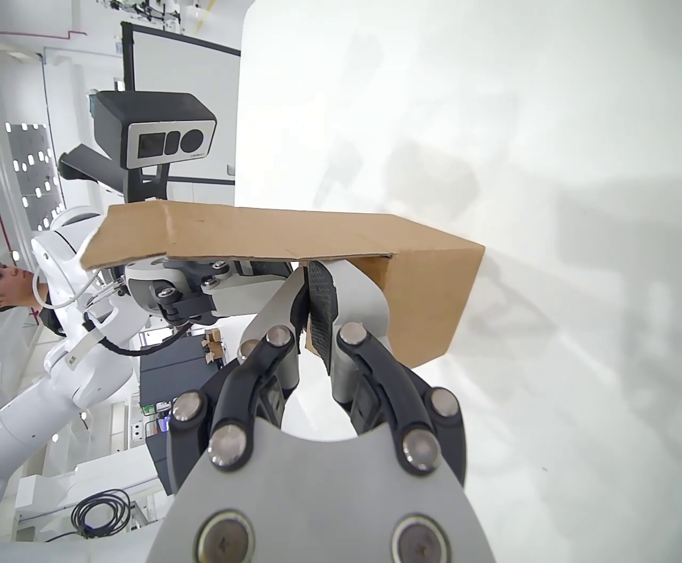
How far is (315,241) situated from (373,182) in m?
0.13

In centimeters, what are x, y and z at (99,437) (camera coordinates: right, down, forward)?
(-462.8, 340.3, 483.6)

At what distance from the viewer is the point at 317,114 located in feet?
0.93

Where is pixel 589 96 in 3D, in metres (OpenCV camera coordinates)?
(0.116, -0.077, 0.098)

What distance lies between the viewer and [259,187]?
18.02 inches

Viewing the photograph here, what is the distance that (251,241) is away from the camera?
105 mm

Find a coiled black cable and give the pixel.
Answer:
(102, 515)

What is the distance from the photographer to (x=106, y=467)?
4.41 metres

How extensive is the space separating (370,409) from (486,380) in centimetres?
11.9

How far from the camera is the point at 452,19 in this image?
0.473 ft

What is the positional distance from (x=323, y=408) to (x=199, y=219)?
305mm

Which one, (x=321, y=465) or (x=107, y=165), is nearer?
(x=321, y=465)

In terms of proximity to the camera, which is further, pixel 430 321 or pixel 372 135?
pixel 372 135

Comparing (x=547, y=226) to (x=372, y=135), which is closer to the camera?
(x=547, y=226)

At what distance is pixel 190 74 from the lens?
0.63m

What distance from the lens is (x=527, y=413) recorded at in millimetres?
134

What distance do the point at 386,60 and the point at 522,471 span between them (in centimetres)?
29.9

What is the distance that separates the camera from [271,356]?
8.0cm
